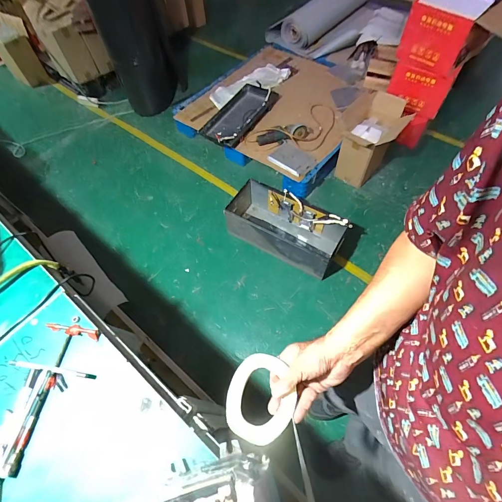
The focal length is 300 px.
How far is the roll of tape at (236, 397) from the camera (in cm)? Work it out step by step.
Edge pixels: (261, 353), (261, 446)
Actual size ≈ 14.9 cm
Apparent size = 446 - 353 = 93 px
Distance = focal length · actual size / apparent size = 300 · 14.9 / 93 = 48.1 cm
